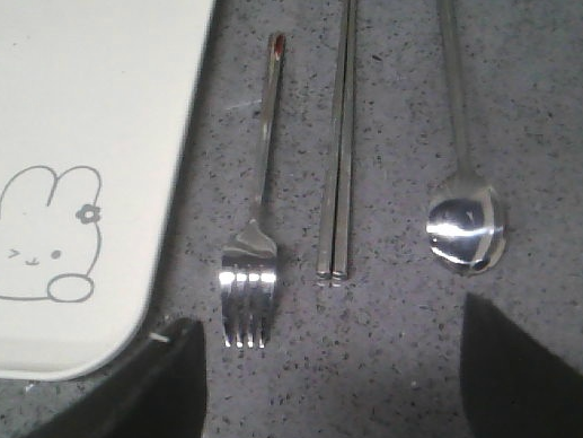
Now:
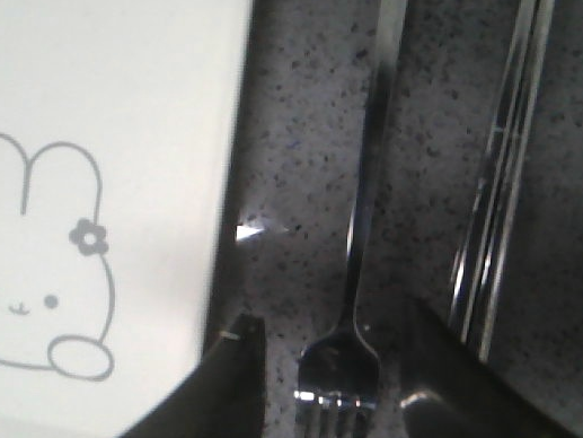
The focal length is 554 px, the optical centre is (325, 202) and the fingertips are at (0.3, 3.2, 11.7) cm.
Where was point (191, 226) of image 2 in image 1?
[155, 200]
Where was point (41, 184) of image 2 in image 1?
[62, 188]
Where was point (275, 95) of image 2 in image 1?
[209, 134]
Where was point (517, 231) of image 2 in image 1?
[356, 184]
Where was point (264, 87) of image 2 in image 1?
[203, 131]
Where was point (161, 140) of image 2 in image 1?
[140, 158]
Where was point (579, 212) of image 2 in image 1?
[390, 171]
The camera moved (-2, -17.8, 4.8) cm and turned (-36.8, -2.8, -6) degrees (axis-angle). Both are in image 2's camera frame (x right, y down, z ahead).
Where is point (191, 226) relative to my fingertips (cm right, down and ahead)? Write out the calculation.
Match in image 1: (155, 200)
Lens distortion: small
Without the rotation = (155, 200) rotated by (36.8, 2.8, 6) degrees = (168, -235)
Shift in y = -235 − 226 = -461 px
Pixels from centre = -235 − 202 = -437 px
Depth = (focal length × move down − pixels from centre × move ahead) / shift = (554 × (-17.8) − (-437) × 4.8) / (-461) = (-9861.2 − (-2097.6)) / (-461) = -7763.6 / (-461) = 16.8 cm
Right of the camera = (x − centre x) × depth / focal length = (191 − 325) × 16.8 / 554 = -4.1 cm
Down from the camera = (y − centre y) × depth / focal length = (226 − 202) × 16.8 / 554 = 0.7 cm
From the fingertips = (right, down, depth) − fingertips = (-4.1, 0.7, 16.8) − (0.3, 3.2, 11.7) = (-4.4, -2.5, 5.1) cm
Between the fingers? no
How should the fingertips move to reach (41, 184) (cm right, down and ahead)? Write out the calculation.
Match in image 1: (62, 188)
Lens distortion: small
Without the rotation = (62, 188) rotated by (36.8, 2.8, 6) degrees = (51, -266)
Shift in y = -266 − 184 = -450 px
Pixels from centre = -266 − 202 = -468 px
Depth = (focal length × move down − pixels from centre × move ahead) / shift = (554 × (-17.8) − (-468) × 4.8) / (-450) = (-9861.2 − (-2246.4)) / (-450) = -7614.8 / (-450) = 16.9 cm
Right of the camera = (x − centre x) × depth / focal length = (41 − 325) × 16.9 / 554 = -8.7 cm
Down from the camera = (y − centre y) × depth / focal length = (184 − 202) × 16.9 / 554 = -0.5 cm
From the fingertips = (right, down, depth) − fingertips = (-8.7, -0.5, 16.9) − (0.3, 3.2, 11.7) = (-9.0, -3.7, 5.2) cm
Between the fingers? no
